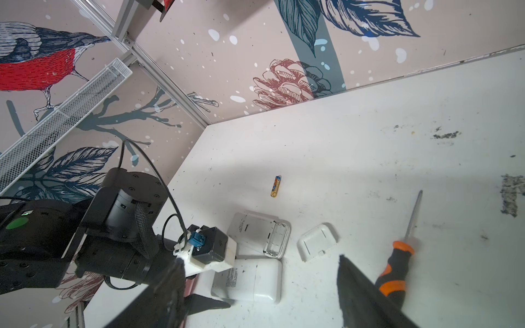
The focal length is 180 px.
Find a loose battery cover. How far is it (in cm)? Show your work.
Location: (318, 241)
Opposite edges: (299, 252), (332, 233)
Apparent span = sqrt((332 - 299)**2 + (252 - 233)**2) = 38 px
Physical span ~ 5.6 cm
Depth = focal length * physical span / apparent span = 180 * 5.6 / 38 = 26.5 cm
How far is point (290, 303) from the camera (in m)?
0.248
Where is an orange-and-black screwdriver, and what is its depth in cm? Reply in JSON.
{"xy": [396, 270], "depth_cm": 19.4}
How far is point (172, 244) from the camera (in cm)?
27.0
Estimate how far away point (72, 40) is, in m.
0.573
